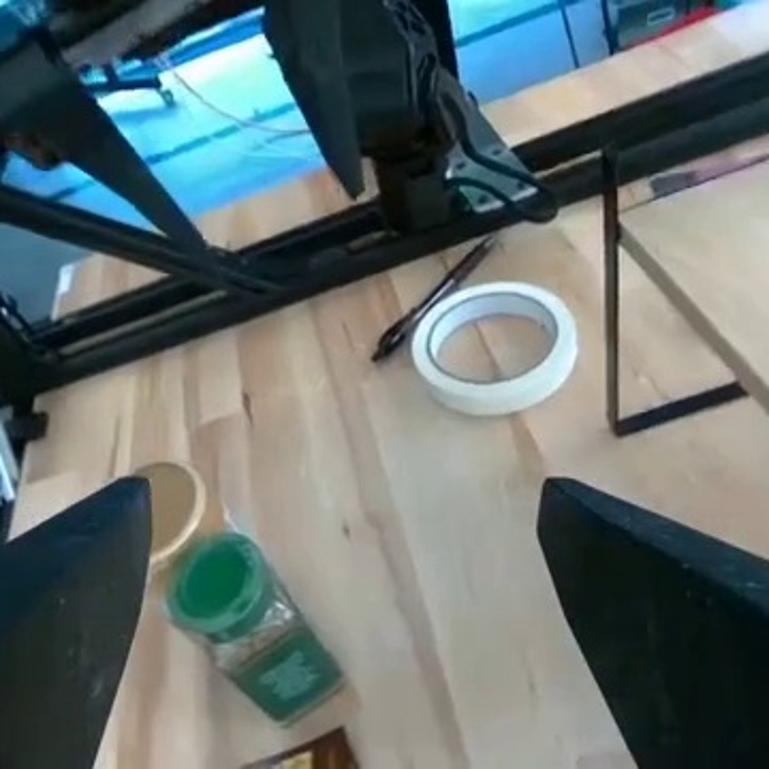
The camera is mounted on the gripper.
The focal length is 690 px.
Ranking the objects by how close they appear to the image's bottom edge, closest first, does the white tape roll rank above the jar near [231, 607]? No.
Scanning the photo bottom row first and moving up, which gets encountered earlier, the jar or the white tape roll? The jar.
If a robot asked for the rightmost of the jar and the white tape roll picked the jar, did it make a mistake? Yes.
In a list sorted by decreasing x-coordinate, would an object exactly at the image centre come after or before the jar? Before.
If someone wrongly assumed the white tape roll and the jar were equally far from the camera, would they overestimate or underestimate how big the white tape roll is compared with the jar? Underestimate.
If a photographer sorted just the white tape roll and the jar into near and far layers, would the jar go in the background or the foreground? The foreground.
